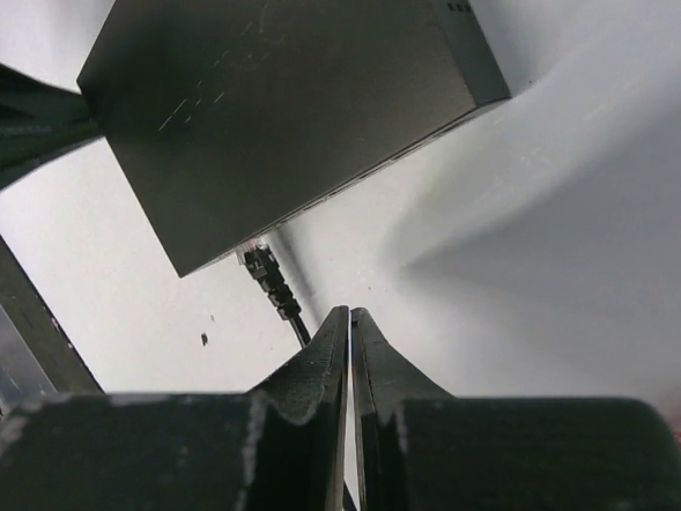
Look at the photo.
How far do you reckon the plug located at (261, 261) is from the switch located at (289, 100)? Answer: About 7.4cm, straight-line.
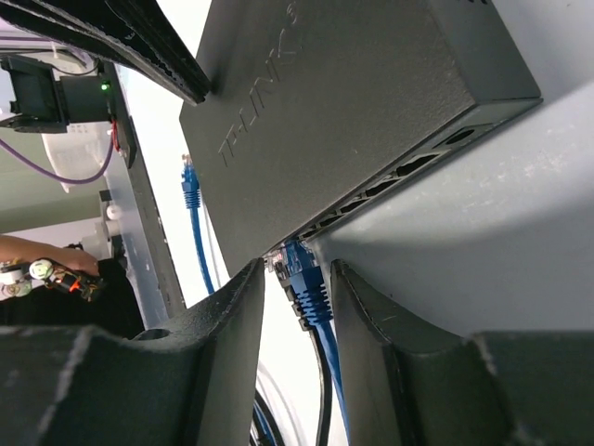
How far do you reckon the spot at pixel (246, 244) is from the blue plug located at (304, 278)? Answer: About 3.5cm, straight-line.
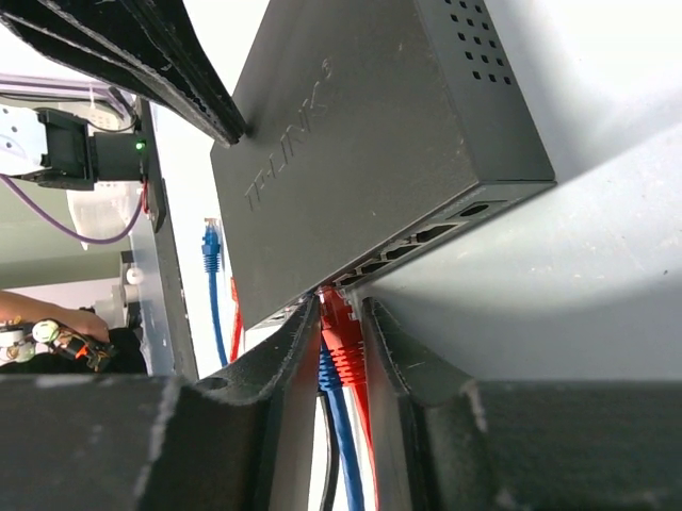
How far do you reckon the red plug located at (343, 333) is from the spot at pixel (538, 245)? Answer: About 7.4cm, straight-line.
